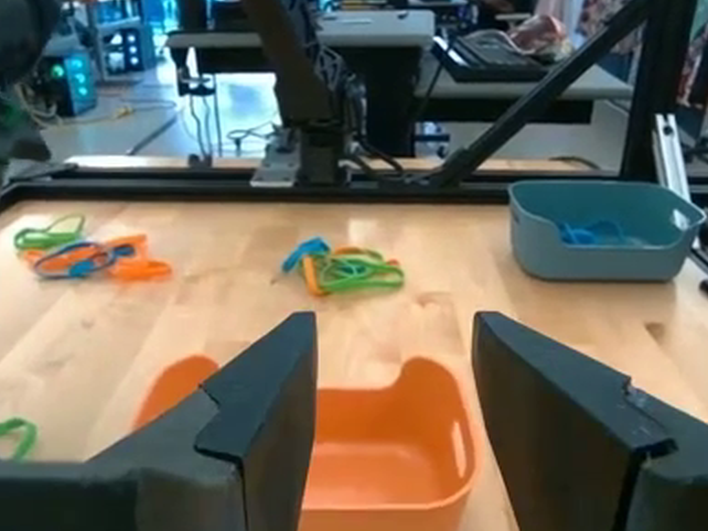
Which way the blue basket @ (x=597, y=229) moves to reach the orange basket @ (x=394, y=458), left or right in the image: left.
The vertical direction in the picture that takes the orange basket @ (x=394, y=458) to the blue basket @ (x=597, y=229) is up.
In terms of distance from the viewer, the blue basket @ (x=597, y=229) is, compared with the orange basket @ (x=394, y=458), farther.
